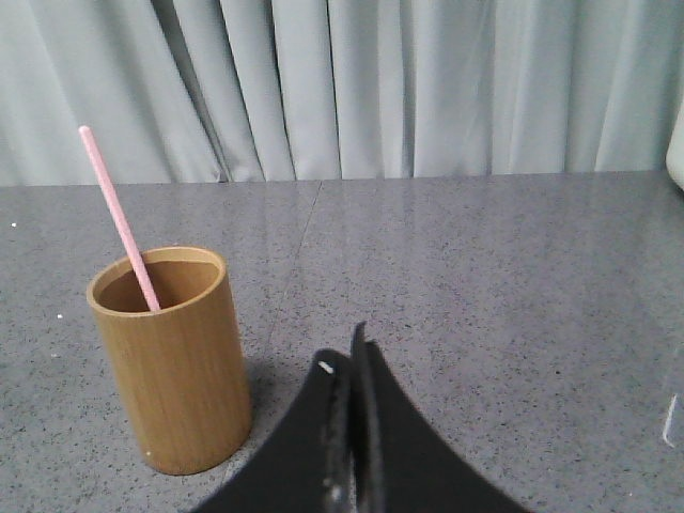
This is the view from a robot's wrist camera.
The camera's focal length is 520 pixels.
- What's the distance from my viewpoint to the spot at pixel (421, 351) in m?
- 0.444 meters
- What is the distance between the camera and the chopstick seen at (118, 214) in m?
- 0.343 meters
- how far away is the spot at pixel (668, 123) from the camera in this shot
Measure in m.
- 0.717 meters
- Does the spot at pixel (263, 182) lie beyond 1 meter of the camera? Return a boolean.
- False
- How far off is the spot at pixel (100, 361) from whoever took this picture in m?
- 0.459 meters
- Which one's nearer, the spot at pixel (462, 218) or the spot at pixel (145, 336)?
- The spot at pixel (145, 336)
